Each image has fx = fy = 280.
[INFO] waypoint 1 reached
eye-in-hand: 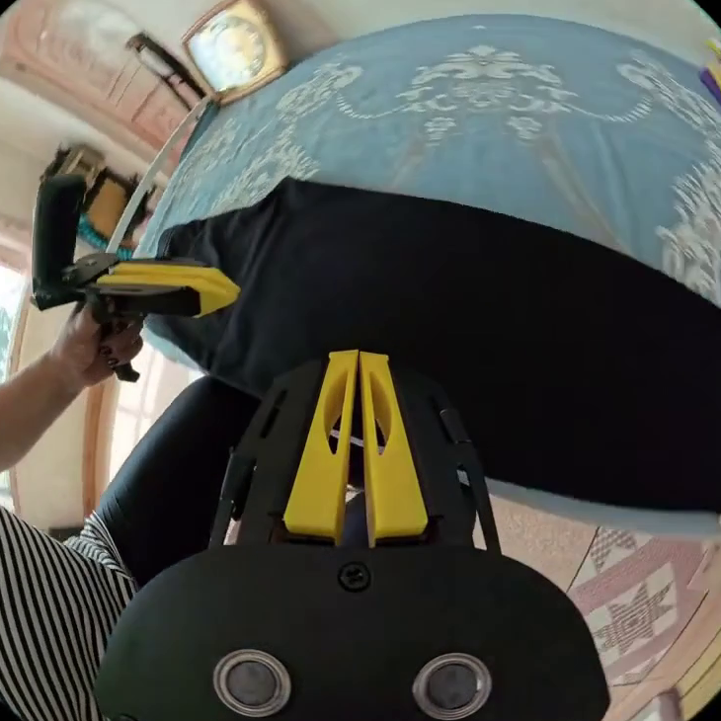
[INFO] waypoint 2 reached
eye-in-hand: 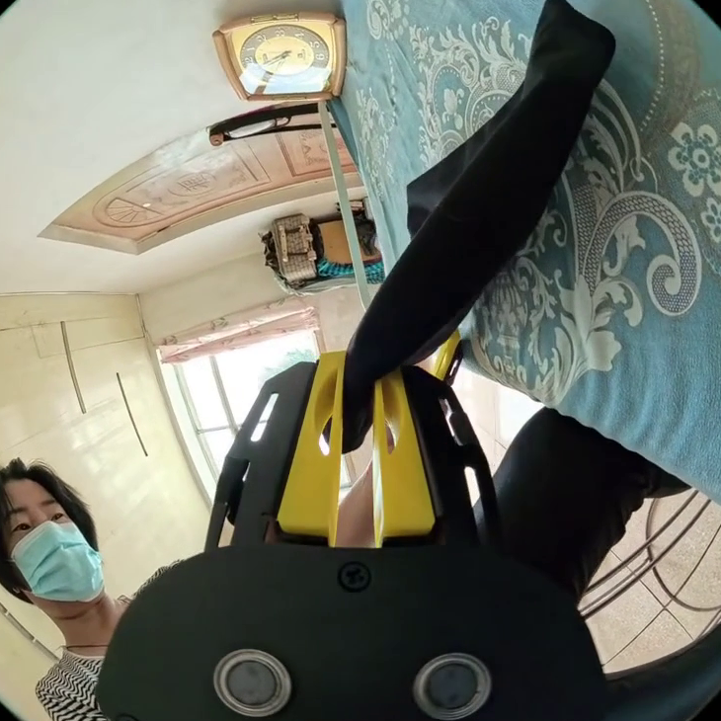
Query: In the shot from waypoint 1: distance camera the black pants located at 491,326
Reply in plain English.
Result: Estimated at 162 mm.
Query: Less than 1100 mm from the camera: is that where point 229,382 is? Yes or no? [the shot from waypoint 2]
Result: no
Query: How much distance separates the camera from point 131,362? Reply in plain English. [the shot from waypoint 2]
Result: 2073 mm.
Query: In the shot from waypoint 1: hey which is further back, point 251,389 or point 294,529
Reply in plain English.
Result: Farther: point 251,389
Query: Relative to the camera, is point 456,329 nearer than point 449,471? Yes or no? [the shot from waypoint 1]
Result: no
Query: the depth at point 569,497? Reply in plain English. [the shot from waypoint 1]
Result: It's 124 mm away.
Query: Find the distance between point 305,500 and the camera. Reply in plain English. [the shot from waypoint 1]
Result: About 63 mm from the camera.
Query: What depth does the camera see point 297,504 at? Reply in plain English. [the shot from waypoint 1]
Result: Around 62 mm.
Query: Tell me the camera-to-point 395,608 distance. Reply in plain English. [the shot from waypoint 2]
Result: I'd say 38 mm.
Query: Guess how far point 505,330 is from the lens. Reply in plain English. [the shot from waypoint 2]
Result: Roughly 197 mm from the viewpoint.
